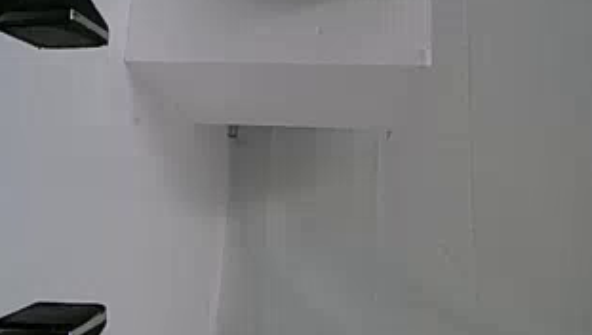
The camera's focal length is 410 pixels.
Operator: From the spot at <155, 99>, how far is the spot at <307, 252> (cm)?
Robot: 54.6 centimetres
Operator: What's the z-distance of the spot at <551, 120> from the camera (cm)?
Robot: 104.6 centimetres
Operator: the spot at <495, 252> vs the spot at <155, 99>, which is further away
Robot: the spot at <495, 252>
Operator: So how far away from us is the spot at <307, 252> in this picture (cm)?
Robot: 101.1 centimetres
